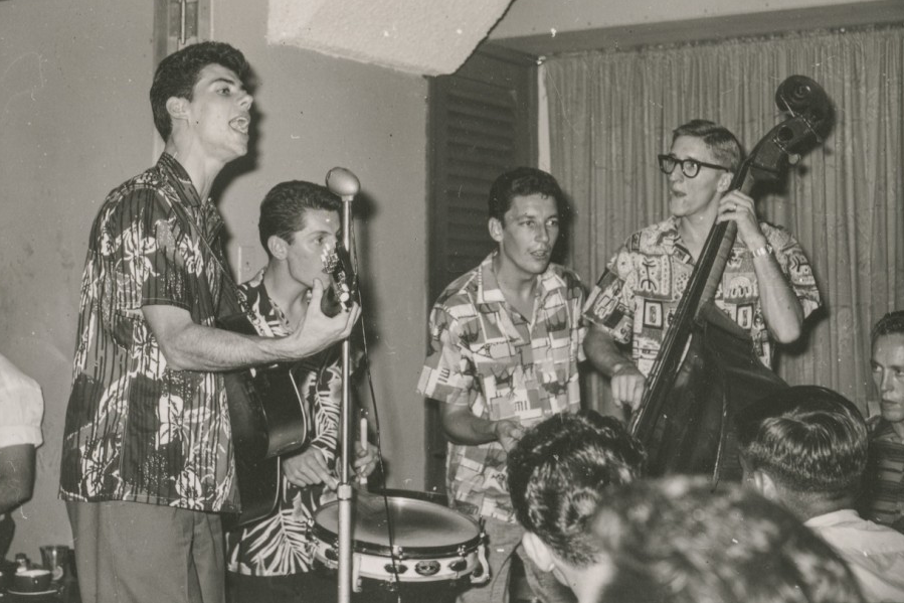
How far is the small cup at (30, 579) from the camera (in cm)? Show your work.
Endpoints: (10, 580), (53, 580)
Actual size ≈ 15.3 cm
Size in pixels = 53 − 10 = 43 px
Focal length ≈ 1070 px
Depth = focal length × actual size ÷ size in pixels = 1070 × 15.3 ÷ 43 = 380.7 cm
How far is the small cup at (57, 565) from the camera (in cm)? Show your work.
Endpoints: (56, 544), (56, 580)
Actual size ≈ 14.0 cm
Size in pixels = 580 − 544 = 36 px
Depth = focal length × actual size ÷ size in pixels = 1070 × 14.0 ÷ 36 = 416.1 cm
